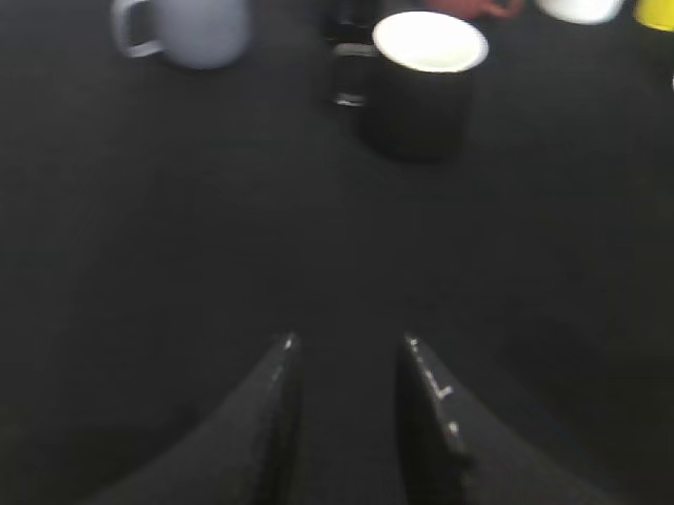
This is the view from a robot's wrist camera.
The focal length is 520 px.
What is the depth gap between the gripper fingertips and the black cup at x=413, y=94, along the approach direction only? Reply in plain English.

Approx. 11.3 inches.

is the black cup at x=413, y=94 on the gripper's right side

Yes.

